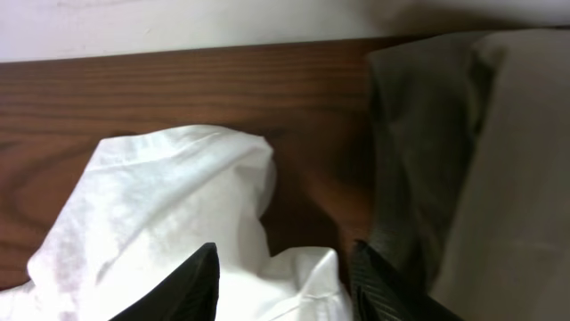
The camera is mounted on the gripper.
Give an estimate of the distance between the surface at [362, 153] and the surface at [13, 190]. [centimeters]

25.2 centimeters

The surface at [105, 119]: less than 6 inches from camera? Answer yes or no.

no

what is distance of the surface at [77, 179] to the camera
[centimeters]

20.7 centimeters

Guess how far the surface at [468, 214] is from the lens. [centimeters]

9.7 centimeters

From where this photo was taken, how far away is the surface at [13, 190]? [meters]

0.209 meters

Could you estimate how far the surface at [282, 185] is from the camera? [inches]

7.7 inches

